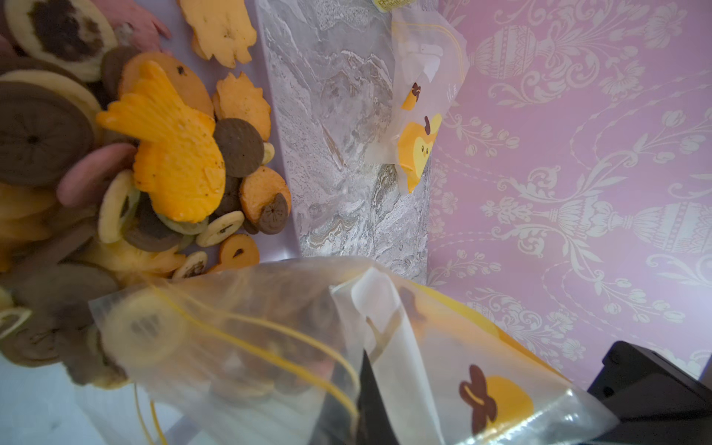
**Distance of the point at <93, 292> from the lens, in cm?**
~10.6 centimetres

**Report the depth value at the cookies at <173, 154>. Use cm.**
~10.3 centimetres

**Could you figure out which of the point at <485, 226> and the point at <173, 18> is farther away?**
The point at <485, 226>

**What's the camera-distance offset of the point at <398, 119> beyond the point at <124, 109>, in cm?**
~20.5 centimetres

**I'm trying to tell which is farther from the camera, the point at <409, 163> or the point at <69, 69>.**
The point at <409, 163>

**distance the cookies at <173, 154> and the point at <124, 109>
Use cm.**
~2.0 centimetres

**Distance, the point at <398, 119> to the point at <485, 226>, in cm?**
~39.4 centimetres

